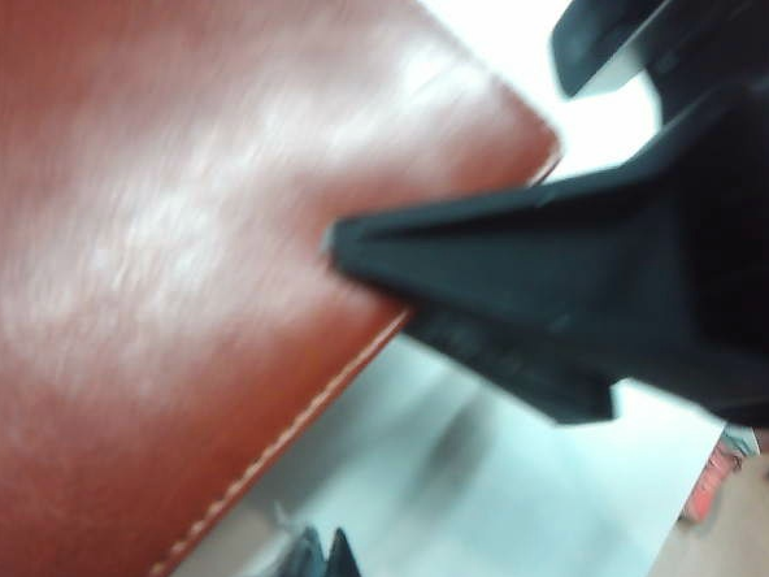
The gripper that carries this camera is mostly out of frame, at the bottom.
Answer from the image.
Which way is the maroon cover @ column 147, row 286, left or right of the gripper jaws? left
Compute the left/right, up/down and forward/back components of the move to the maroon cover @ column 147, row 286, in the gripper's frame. left: 3.4cm; up: 3.0cm; forward: 3.3cm
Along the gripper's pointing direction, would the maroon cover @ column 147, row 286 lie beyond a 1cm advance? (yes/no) yes
